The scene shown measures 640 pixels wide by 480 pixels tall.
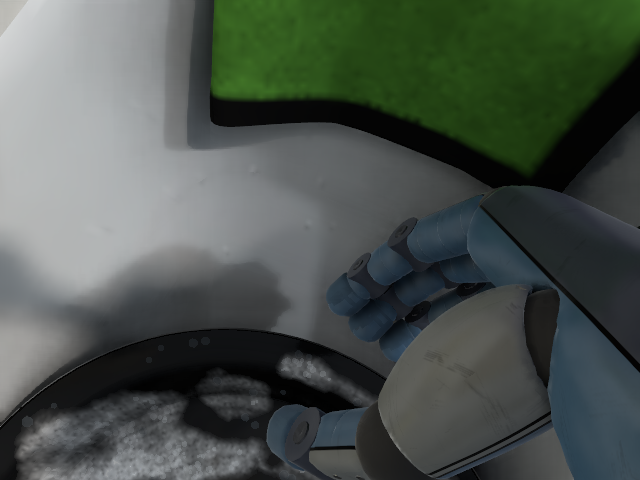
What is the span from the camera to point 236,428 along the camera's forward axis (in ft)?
0.65

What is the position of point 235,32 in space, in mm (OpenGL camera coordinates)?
(-26, 65, -144)

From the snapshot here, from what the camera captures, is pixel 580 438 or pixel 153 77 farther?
pixel 153 77

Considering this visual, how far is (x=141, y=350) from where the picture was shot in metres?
0.18

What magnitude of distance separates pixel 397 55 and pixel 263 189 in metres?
0.10

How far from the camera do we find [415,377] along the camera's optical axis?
83 mm

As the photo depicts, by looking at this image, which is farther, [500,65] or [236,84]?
[236,84]

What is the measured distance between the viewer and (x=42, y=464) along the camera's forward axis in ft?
0.61

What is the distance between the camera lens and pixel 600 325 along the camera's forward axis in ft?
0.21

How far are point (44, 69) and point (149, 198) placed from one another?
0.08 metres

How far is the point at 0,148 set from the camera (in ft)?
0.43

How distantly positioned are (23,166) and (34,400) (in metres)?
0.10

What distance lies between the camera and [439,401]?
0.08 meters

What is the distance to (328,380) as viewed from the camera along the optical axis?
0.18 meters

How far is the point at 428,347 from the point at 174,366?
13.3 cm

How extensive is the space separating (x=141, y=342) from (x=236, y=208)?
0.249 feet

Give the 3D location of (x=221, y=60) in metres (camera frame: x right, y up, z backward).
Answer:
(-0.032, 0.059, -0.151)

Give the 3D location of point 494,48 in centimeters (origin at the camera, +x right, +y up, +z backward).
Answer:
(5.0, 5.5, -13.1)

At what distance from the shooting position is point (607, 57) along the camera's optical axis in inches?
4.77

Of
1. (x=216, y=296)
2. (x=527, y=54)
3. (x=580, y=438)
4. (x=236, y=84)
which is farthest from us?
(x=216, y=296)

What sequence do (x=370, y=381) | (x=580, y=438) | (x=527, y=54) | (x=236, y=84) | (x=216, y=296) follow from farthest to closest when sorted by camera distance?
(x=216, y=296) → (x=370, y=381) → (x=236, y=84) → (x=527, y=54) → (x=580, y=438)

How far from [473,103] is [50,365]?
7.77 inches

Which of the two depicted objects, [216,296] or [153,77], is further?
[216,296]
